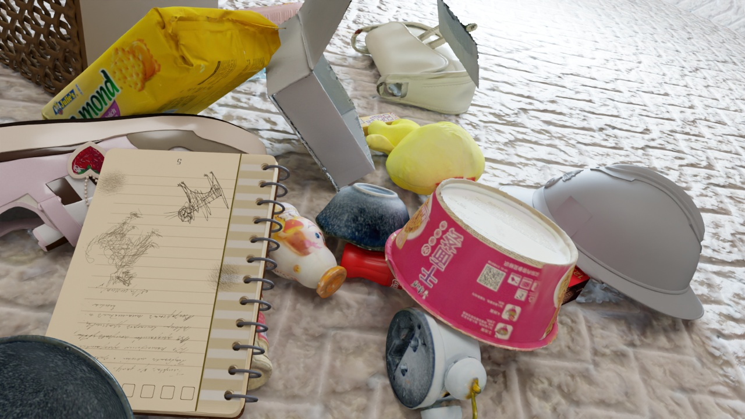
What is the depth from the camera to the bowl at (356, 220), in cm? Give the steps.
Edges: (386, 188), (343, 240)
True size parallel to the image plane ≈ 7.3 cm
Size in the image = √((386 - 343)² + (240 - 188)²) = 67 px
Focal length ≈ 530 px
Distance from the camera = focal length · true size / size in the image = 530 · 7.3 / 67 = 57.7 cm
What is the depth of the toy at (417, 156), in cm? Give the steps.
Edges: (369, 148), (483, 156)
True size parallel to the image plane ≈ 15.3 cm
Size in the image = √((483 - 369)² + (156 - 148)²) = 114 px
Distance from the camera = focal length · true size / size in the image = 530 · 15.3 / 114 = 71.1 cm
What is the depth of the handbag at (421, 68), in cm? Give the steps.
Edges: (352, 48), (469, 75)
True size parallel to the image plane ≈ 21.0 cm
Size in the image = √((469 - 352)² + (75 - 48)²) = 120 px
Distance from the camera = focal length · true size / size in the image = 530 · 21.0 / 120 = 92.8 cm
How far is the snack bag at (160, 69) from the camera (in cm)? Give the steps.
Edges: (42, 115), (277, 26)
True size parallel to the image plane ≈ 27.2 cm
Size in the image = √((277 - 42)² + (115 - 26)²) = 251 px
Distance from the camera = focal length · true size / size in the image = 530 · 27.2 / 251 = 57.4 cm
